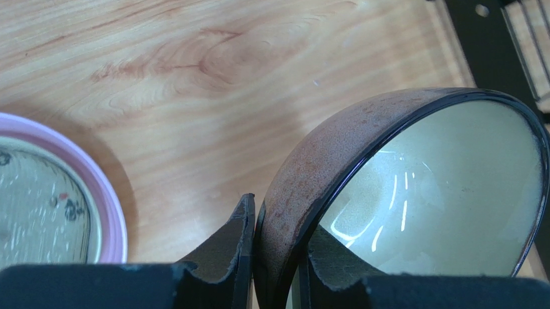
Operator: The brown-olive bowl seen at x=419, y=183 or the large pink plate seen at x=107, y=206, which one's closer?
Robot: brown-olive bowl
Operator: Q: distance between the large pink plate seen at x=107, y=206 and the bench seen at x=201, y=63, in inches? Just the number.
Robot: 5.5
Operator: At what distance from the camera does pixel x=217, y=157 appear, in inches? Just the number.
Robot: 11.2
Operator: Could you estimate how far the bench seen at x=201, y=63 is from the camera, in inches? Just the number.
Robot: 11.0
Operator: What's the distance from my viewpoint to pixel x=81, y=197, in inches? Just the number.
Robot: 9.9
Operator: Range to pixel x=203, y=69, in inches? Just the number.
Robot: 11.0
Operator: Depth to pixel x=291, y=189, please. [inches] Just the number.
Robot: 4.0
